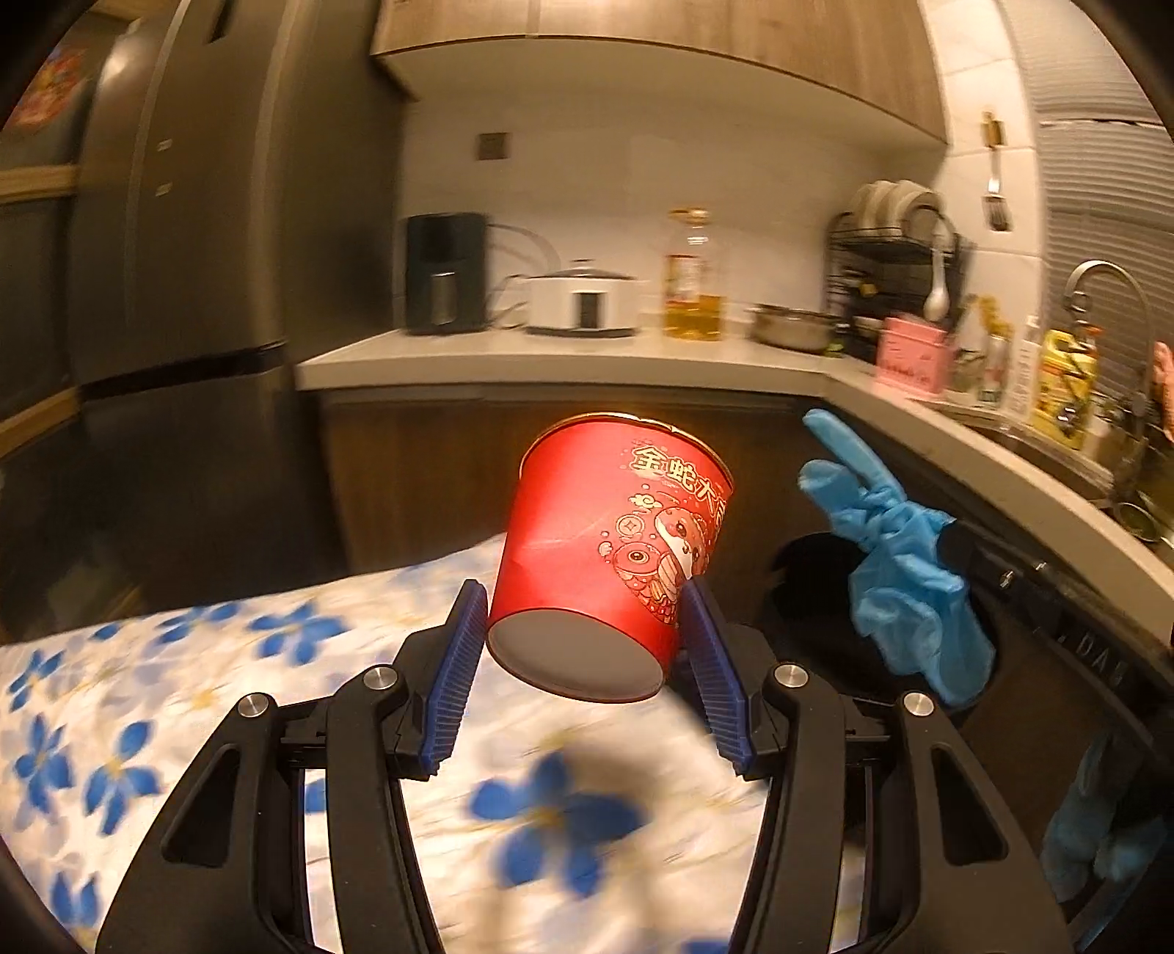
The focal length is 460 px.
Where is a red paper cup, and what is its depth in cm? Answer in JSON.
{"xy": [613, 535], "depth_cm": 11.7}
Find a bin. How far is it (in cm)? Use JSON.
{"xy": [807, 587], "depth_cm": 38.4}
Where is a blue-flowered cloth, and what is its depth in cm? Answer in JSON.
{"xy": [219, 660], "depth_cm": 26.0}
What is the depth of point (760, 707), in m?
0.070
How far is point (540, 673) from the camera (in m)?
0.121
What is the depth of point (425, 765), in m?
0.062
